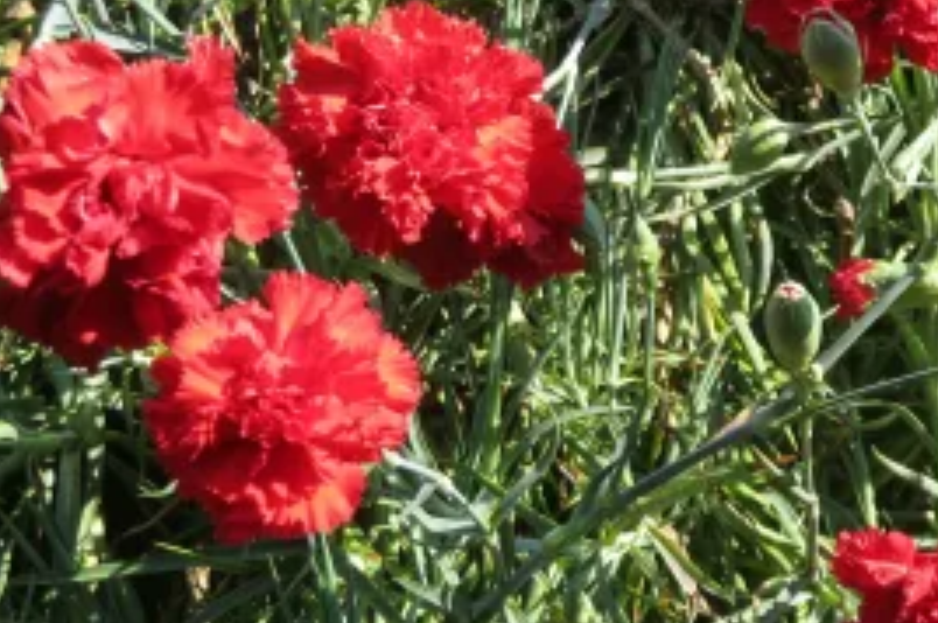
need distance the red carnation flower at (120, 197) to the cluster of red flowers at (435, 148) 8.1 cm.
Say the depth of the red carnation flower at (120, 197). 62.7 cm.
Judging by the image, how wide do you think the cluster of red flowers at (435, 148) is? 5.1 cm.
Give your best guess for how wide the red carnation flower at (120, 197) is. 6.4 cm.
